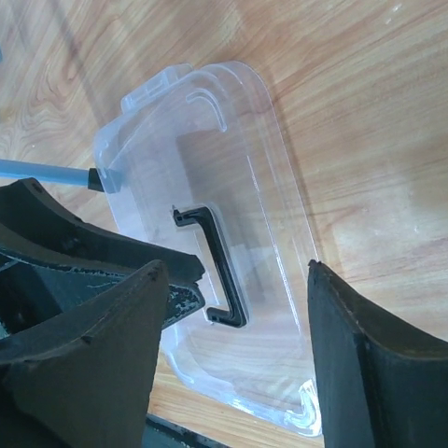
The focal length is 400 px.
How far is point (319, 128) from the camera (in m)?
0.185
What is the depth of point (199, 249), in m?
0.286
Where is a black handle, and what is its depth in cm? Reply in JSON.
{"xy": [231, 317], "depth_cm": 25.2}
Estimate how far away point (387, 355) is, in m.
0.060
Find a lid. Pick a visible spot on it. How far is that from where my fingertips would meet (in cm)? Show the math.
Where the fingertips would meet: at (232, 270), depth: about 14.9 cm
Lid: at (193, 165), depth: about 26.1 cm
Forward = object depth - fingertip depth = 26.1 - 14.9 = 11.2 cm
Right of the fingertips: about -3.0 cm
Down from the fingertips: about -5.4 cm
Distance = sqrt(forward^2 + right^2 + down^2) = sqrt(11.2^2 + (-3.0)^2 + (-5.4)^2) = 12.8 cm
